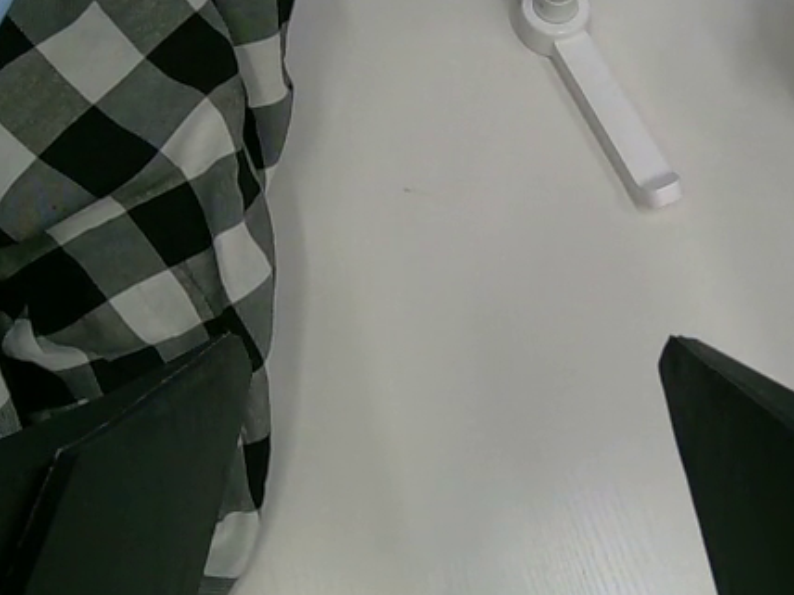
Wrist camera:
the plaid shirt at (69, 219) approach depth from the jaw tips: 19.1 centimetres
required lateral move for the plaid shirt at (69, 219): left
